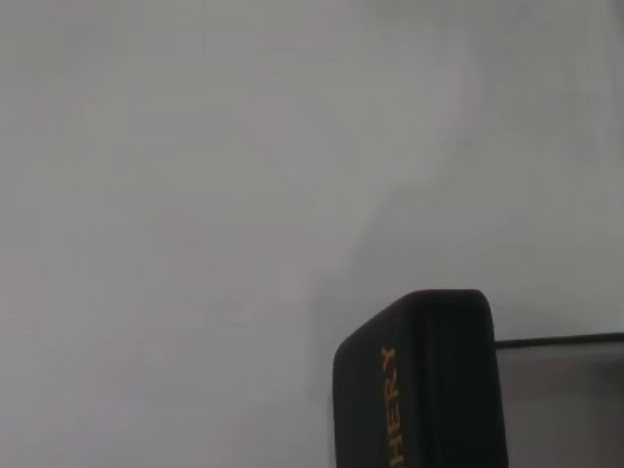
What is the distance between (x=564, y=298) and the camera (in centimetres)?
28.0

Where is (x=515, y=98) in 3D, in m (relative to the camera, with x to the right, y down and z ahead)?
(0.060, -0.040, 0.297)

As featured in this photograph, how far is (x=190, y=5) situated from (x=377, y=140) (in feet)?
0.289

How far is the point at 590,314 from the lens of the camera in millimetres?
277

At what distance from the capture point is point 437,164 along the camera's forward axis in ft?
0.989

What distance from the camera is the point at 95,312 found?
0.329 m

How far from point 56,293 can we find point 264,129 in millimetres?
91

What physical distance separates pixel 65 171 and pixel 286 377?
0.112 meters

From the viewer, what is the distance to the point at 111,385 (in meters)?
0.321

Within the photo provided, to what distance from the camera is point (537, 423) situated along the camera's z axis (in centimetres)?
26.9

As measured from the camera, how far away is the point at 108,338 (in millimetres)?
326

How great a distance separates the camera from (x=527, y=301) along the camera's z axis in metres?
0.284

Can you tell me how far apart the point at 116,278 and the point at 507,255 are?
128 millimetres

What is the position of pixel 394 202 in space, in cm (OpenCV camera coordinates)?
(2.5, -1.0, 30.4)

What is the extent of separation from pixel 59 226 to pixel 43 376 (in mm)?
52

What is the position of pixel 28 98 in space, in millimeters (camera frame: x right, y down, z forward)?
(-105, -50, 359)

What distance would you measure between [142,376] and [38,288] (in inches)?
2.05

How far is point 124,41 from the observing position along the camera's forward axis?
35.0 centimetres
